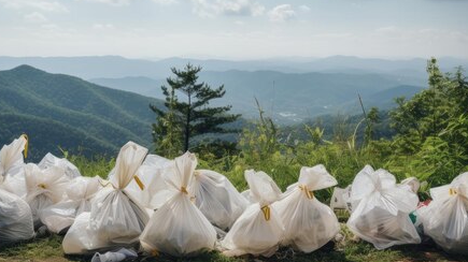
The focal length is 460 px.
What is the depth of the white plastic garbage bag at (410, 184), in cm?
458.6
